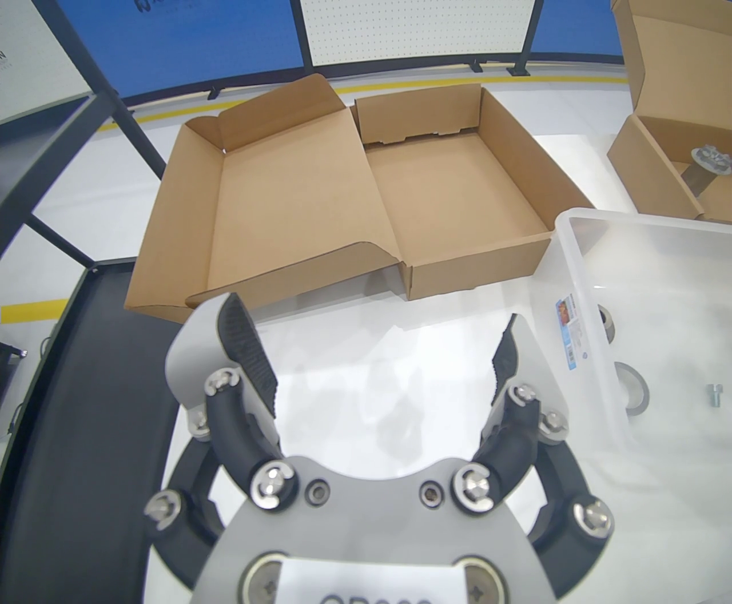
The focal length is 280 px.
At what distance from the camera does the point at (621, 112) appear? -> 1289 millimeters from the camera.
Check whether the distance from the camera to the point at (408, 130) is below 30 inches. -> yes
